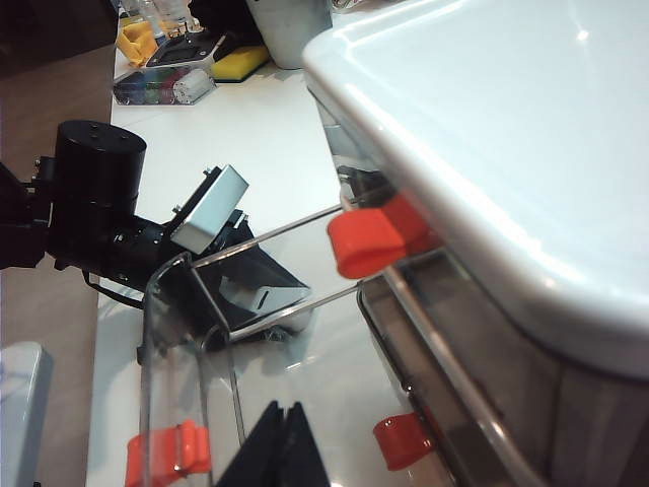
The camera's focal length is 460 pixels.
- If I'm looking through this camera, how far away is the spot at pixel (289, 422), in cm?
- 8.9 centimetres
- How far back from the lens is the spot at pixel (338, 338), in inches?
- 14.3 inches
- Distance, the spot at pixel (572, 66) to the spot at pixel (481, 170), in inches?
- 1.6 inches
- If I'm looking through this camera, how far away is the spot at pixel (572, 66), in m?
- 0.096 metres
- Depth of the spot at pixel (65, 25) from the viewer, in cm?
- 324.1 centimetres
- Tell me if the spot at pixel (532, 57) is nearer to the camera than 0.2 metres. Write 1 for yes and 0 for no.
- 1
